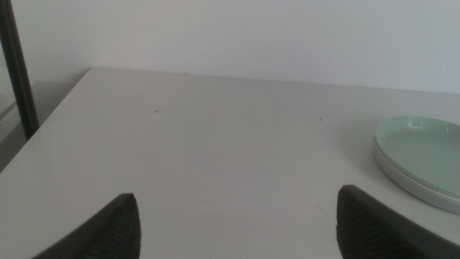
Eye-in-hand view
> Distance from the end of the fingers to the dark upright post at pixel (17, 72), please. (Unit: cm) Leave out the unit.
42.9
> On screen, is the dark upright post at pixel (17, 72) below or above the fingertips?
above
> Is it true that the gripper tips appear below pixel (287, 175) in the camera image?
yes
